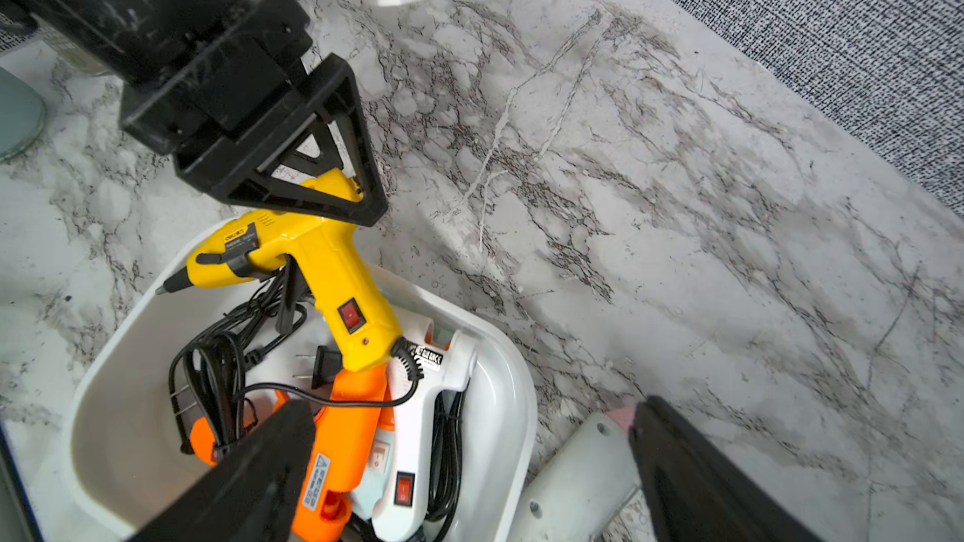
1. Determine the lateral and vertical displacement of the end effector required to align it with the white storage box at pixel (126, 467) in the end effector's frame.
20.8 cm left and 13.3 cm down
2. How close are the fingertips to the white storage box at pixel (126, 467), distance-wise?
25.6 cm
